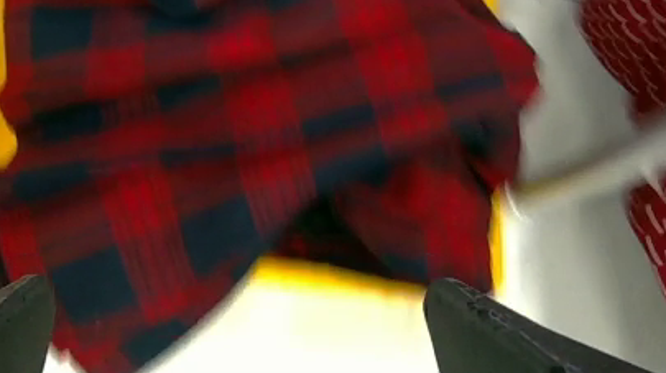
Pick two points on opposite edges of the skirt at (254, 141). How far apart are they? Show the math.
Actual size ≈ 34.4 cm
Opposite edges: (0, 109), (517, 174)
Apparent size = √((517 − 0)² + (174 − 109)²) = 521 px
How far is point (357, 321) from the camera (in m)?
0.461
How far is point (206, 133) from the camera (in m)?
0.380
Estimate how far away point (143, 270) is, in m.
0.377
